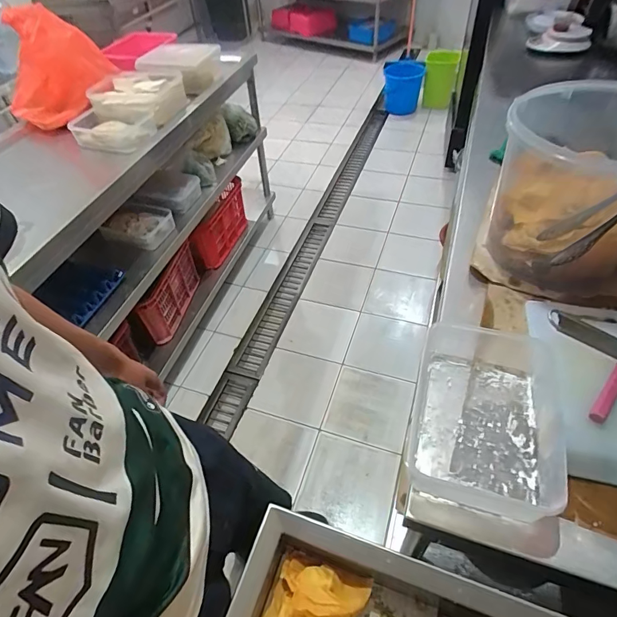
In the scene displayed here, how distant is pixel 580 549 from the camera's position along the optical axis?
1.538 ft

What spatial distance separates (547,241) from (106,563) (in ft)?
2.453

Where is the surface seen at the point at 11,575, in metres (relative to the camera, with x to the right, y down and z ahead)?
(-0.161, 0.145, 0.217)

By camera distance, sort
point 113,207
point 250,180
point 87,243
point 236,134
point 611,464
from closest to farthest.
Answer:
1. point 611,464
2. point 87,243
3. point 113,207
4. point 236,134
5. point 250,180

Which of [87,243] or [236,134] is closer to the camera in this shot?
[87,243]

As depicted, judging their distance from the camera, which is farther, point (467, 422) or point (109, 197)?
point (109, 197)

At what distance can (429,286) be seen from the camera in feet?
6.837

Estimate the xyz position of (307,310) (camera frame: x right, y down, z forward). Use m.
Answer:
(-0.006, 0.009, 2.008)

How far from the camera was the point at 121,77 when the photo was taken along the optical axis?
1.538m

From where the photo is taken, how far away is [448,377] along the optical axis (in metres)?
0.625

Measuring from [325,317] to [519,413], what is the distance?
1415 millimetres

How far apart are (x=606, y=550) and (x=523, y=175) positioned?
584 millimetres

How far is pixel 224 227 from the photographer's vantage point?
6.605ft

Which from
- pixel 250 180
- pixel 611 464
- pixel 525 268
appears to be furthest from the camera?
pixel 250 180

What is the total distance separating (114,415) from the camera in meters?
0.339

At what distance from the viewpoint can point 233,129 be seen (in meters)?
2.060

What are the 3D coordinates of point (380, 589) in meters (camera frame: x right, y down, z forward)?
(0.091, 0.357, 0.519)

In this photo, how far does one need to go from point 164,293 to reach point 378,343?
37.23 inches

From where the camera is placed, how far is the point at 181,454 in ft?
1.557

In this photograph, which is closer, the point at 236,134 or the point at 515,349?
the point at 515,349

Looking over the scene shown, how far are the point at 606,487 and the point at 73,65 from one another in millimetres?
1924

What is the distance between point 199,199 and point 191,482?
1413mm

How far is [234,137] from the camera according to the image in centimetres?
212.4
